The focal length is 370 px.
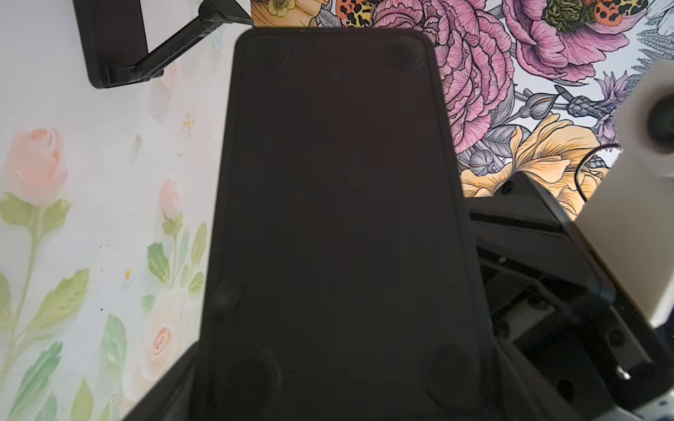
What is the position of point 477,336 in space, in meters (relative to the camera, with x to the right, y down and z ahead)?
(0.034, 0.027, 0.091)

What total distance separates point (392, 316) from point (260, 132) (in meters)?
0.058

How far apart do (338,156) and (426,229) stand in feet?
0.099

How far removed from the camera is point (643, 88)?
12.5 cm

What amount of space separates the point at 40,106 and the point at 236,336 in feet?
0.858

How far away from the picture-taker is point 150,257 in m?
0.387

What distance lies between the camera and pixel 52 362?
11.27 inches

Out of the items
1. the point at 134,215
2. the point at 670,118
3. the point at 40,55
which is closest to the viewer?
the point at 670,118

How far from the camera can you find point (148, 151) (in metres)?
0.371

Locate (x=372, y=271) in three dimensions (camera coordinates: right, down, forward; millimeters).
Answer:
(9, 14, 94)

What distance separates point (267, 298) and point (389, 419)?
0.036 m

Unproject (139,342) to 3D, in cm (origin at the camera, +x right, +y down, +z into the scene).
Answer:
(-18.7, 11.4, 38.1)

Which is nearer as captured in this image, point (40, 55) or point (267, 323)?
point (267, 323)

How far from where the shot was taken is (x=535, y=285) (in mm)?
148

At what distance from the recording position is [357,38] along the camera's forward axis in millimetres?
114

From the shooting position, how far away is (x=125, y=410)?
370mm

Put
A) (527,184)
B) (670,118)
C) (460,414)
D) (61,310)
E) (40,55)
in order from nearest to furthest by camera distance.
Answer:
(460,414) < (670,118) < (527,184) < (40,55) < (61,310)

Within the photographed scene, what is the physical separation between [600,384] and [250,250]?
5.34 inches

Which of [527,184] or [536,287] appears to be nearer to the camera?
[536,287]

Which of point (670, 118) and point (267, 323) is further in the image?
point (670, 118)

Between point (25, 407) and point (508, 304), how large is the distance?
0.307 m

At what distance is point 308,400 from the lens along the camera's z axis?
8.6 centimetres

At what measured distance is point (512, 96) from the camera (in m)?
0.679
